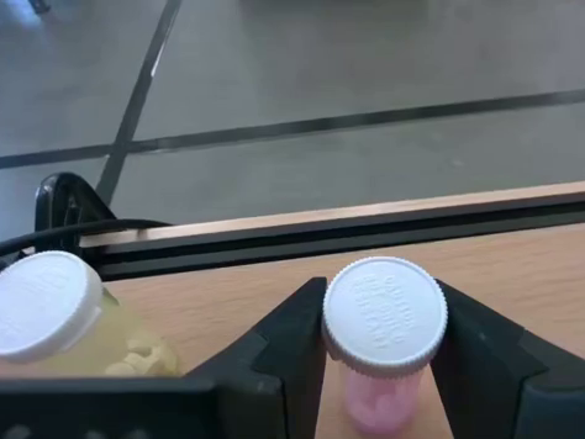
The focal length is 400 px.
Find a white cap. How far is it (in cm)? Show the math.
Pixel: (383, 308)
Opposite edges: (323, 316), (447, 316)
Apparent span = 447 - 323 = 124 px
Actual span: about 2.5 cm
Distance from the camera = focal length * actual span / apparent span = 400 * 2.5 / 124 = 8.1 cm
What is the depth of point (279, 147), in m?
1.508
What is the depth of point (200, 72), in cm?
185.4
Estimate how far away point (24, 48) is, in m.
2.100
